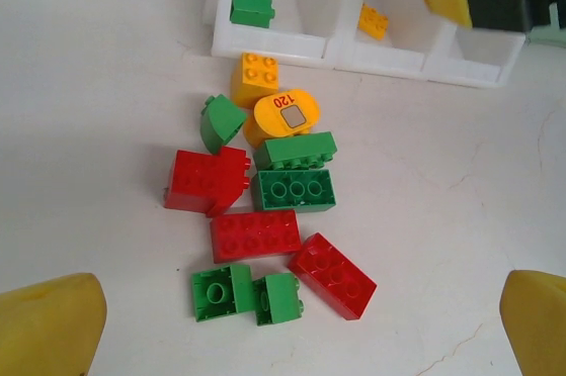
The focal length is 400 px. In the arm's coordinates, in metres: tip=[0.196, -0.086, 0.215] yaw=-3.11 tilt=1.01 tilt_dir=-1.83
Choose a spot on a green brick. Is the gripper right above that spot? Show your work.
Green brick: pixel (305, 191)
Where the gripper would land: (172, 335)
Offset right in the picture ~ 0.088 m
Offset up in the picture ~ 0.107 m
Picture right, in the arm's axes = (cos(yaw), sin(yaw)) = (cos(-3.11), sin(-3.11)) = (-1.000, -0.032)
Picture up, in the arm's axes = (-sin(yaw), cos(yaw)) = (0.032, -1.000)
Move = offset right * picture right + offset up * picture up = 0.088 * (-1.000, -0.032) + 0.107 * (0.032, -1.000) = (-0.085, -0.110) m
Goal = tip + move = (0.196, -0.086) + (-0.085, -0.110) = (0.111, -0.196) m
Length of the move = sqrt((-0.085)**2 + (-0.110)**2) = 0.139 m
Lined up (within 0.02 m)? 0.139 >= 0.02, so no
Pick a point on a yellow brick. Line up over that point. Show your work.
Yellow brick: pixel (255, 77)
Where the gripper would land: (172, 335)
Offset right in the picture ~ 0.034 m
Offset up in the picture ~ 0.190 m
Picture right, in the arm's axes = (cos(yaw), sin(yaw)) = (cos(-3.11), sin(-3.11)) = (-1.000, -0.032)
Picture up, in the arm's axes = (-sin(yaw), cos(yaw)) = (0.032, -1.000)
Move = offset right * picture right + offset up * picture up = 0.034 * (-1.000, -0.032) + 0.190 * (0.032, -1.000) = (-0.028, -0.191) m
Goal = tip + move = (0.196, -0.086) + (-0.028, -0.191) = (0.168, -0.277) m
Length of the move = sqrt((-0.028)**2 + (-0.191)**2) = 0.193 m
Lined up before the move (within 0.02 m)? 0.193 >= 0.02, so no
